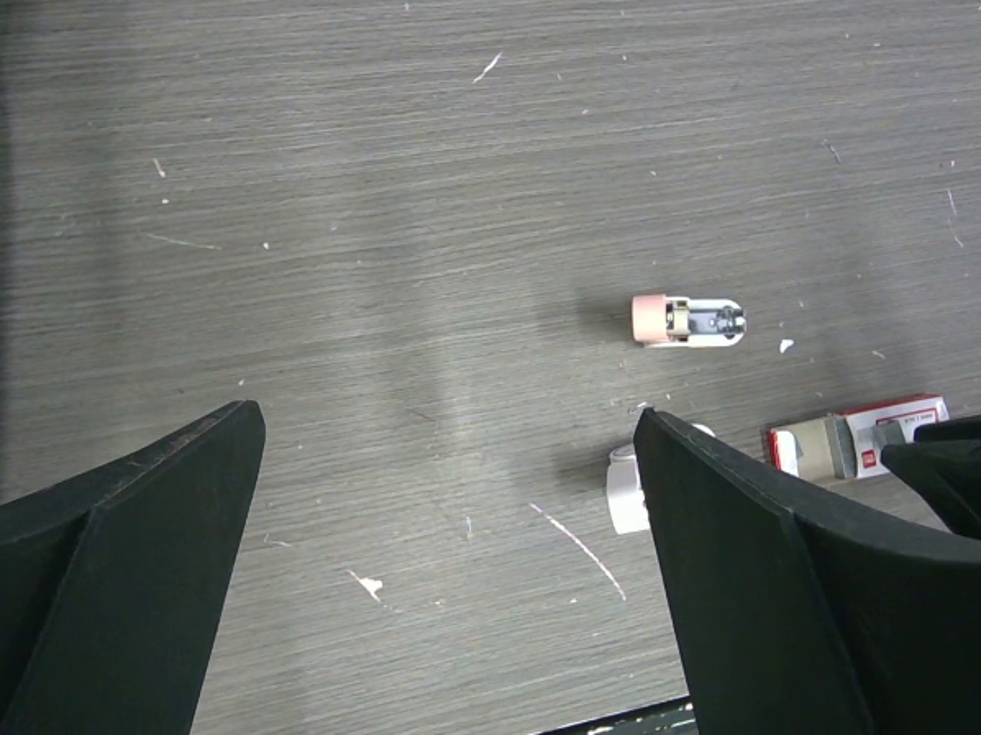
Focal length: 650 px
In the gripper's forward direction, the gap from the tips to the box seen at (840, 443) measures 11.4 centimeters.
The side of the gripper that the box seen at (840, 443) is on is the right.
